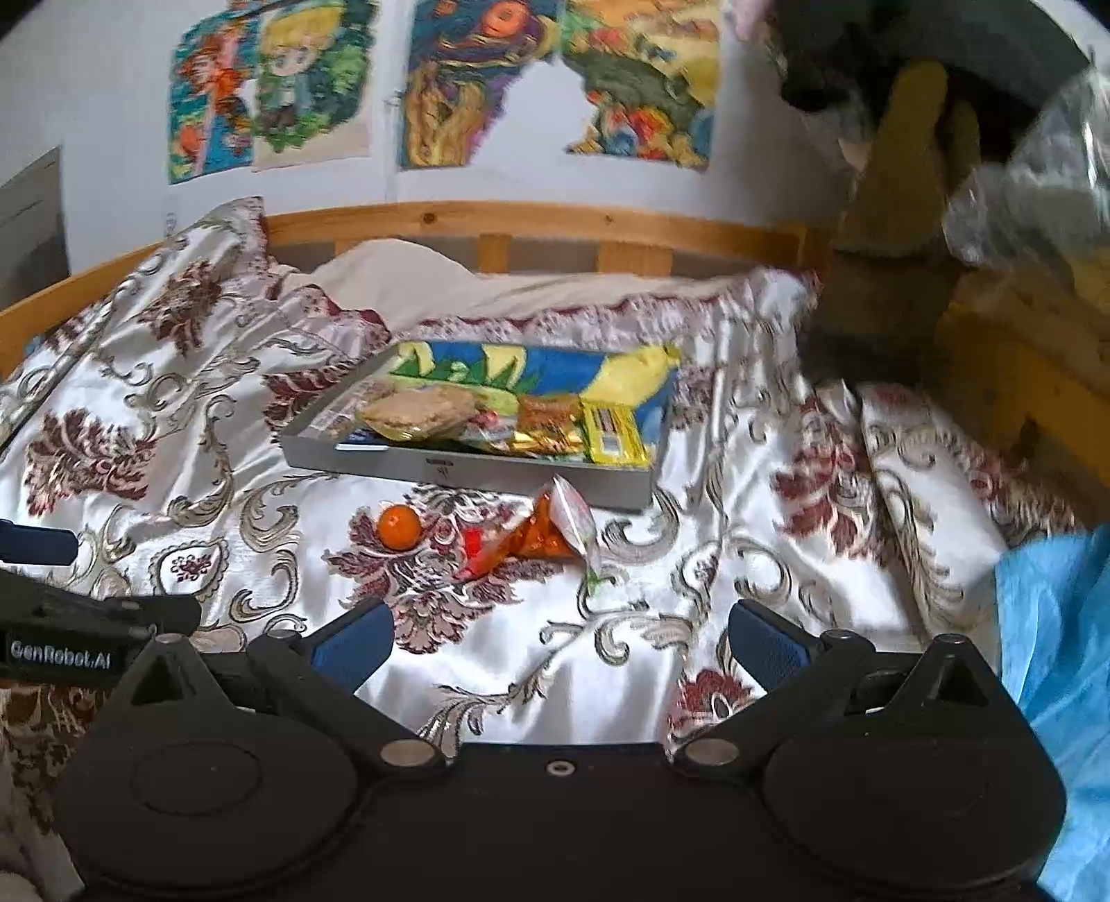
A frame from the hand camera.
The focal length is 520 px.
Quick one: is the small orange ball-shaped snack near <397, 526> under 5.7 cm wide? Write 1 for yes and 0 for no.
=> 1
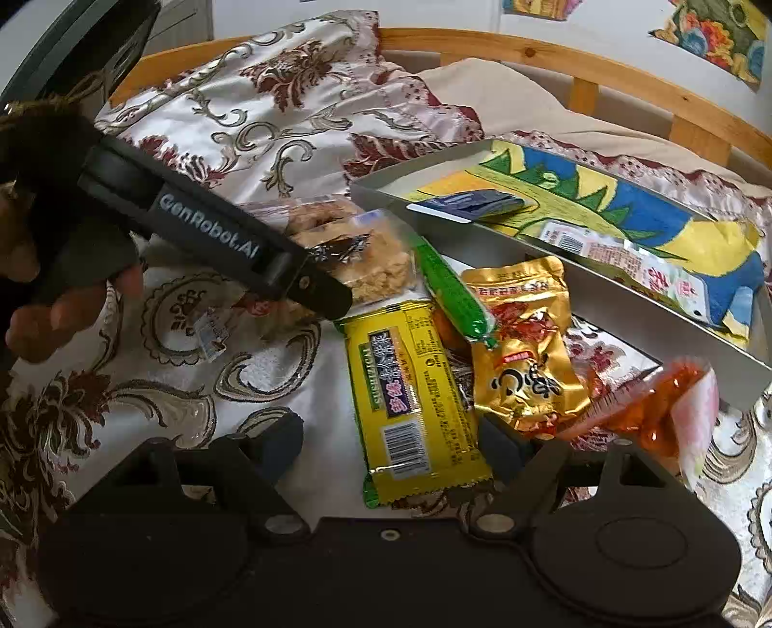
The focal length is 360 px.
Quick one: is the yellow bar near <410, 387> under 2 cm wide? Write 1 for yes and 0 for no.
=> 0
